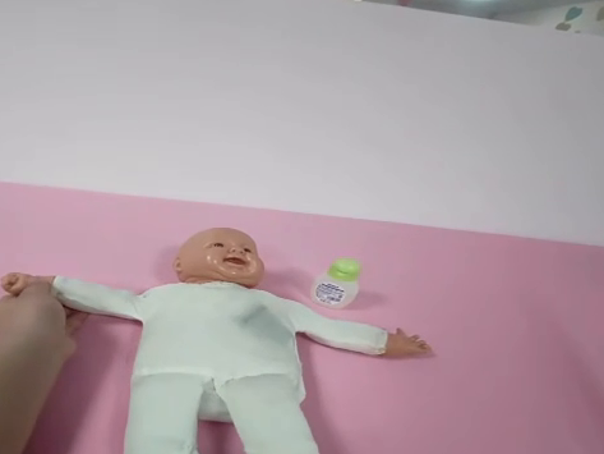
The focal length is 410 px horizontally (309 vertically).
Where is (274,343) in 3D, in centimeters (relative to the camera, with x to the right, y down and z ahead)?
(-2.7, 15.5, 39.7)

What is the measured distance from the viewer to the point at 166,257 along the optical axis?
0.602 m

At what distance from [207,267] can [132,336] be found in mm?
136

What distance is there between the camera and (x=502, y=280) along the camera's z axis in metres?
0.867

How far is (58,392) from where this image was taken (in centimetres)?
32.8

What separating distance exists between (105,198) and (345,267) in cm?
46.1

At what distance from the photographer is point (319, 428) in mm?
375

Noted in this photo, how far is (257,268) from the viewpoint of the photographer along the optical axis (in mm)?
489

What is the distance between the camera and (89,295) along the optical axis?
0.414 metres

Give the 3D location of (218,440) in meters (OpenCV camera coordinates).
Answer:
(-0.072, 0.252, 0.329)

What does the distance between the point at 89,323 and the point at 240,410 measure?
22.1cm

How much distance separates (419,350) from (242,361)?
25.5 cm

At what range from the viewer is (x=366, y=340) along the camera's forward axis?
486 mm

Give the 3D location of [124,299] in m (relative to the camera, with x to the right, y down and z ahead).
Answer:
(-0.205, 0.111, 0.435)

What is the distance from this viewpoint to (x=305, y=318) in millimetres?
486

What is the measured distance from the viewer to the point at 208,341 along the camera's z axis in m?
0.376
